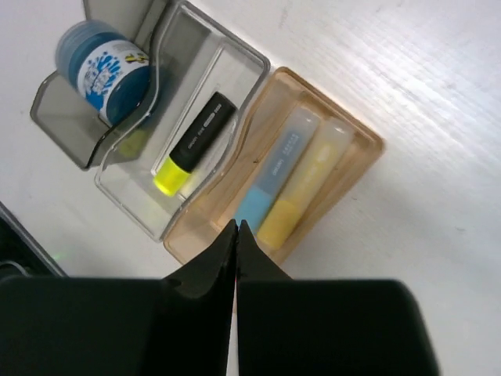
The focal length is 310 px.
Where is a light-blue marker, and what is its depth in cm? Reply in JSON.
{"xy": [303, 121], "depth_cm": 24.2}
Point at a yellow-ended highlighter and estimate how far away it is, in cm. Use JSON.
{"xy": [331, 141], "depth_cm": 23.9}
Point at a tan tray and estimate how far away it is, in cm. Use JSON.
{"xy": [207, 215], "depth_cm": 28.9}
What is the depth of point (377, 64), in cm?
22.2
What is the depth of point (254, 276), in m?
0.083
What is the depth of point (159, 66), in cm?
22.9
